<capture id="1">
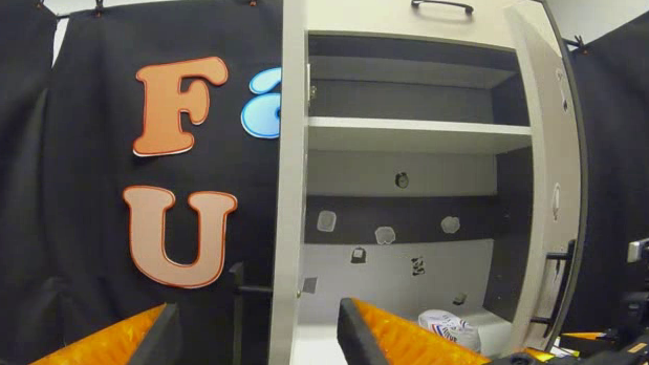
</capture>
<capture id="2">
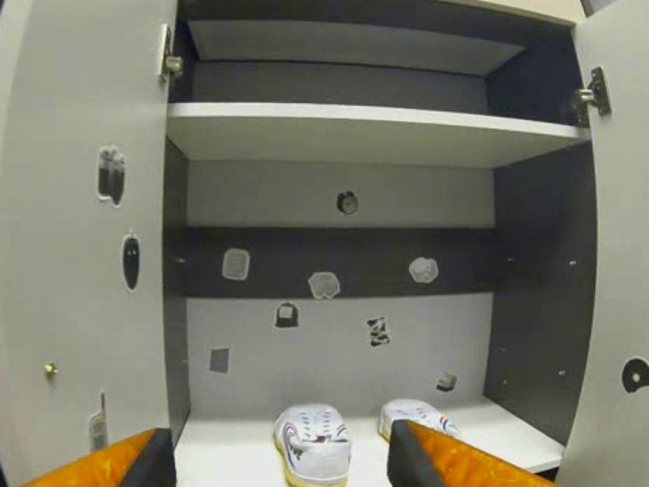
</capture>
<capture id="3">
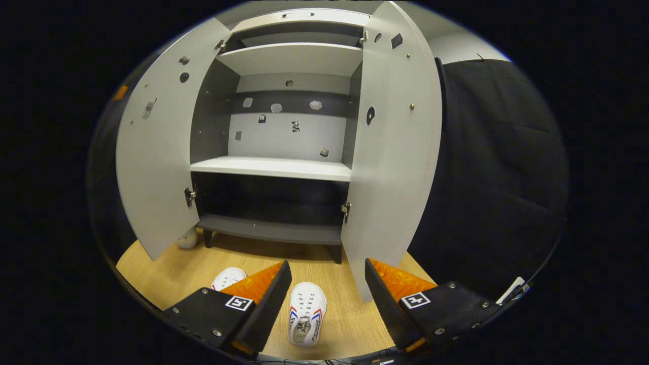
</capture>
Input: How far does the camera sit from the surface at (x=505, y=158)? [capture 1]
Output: 79.5 cm or so.
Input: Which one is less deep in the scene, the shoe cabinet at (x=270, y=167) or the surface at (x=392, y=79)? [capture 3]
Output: It's the surface at (x=392, y=79).
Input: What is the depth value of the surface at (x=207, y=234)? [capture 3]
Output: It's roughly 43.6 cm from the lens.
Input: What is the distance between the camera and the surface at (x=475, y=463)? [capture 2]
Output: Estimated at 11.2 cm.
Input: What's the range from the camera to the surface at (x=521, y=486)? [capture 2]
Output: Maybe 9.6 cm.
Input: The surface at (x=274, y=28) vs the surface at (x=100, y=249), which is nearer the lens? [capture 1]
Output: The surface at (x=100, y=249) is nearer the lens.
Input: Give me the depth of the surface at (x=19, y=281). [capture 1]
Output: Depth: 56.4 cm.
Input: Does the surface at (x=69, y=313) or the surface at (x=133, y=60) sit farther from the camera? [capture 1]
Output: Farther: the surface at (x=133, y=60)
